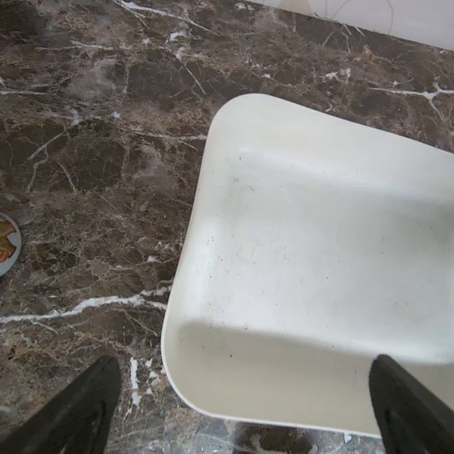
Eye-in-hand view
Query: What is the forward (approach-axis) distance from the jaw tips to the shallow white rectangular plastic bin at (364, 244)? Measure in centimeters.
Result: 20.5 centimeters
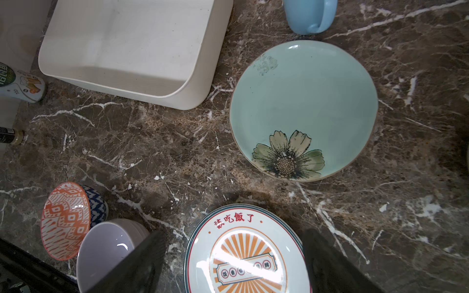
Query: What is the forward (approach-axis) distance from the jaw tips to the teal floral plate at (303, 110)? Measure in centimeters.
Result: 18.1 centimeters
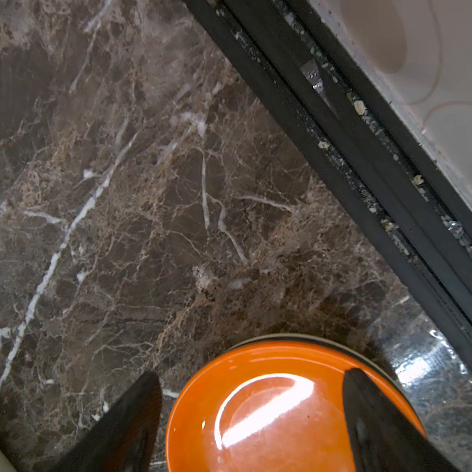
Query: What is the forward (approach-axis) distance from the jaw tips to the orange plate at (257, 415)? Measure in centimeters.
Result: 4.3 centimeters
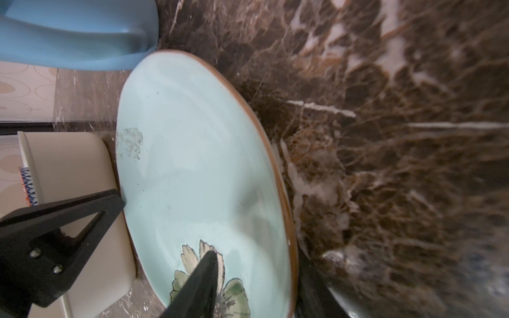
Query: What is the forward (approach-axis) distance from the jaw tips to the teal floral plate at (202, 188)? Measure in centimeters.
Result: 4.1 centimeters
